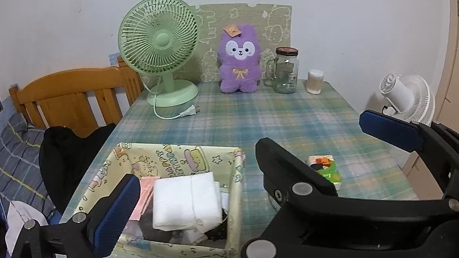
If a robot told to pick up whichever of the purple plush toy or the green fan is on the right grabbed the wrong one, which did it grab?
The green fan.
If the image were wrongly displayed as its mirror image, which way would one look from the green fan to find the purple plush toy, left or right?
Left.
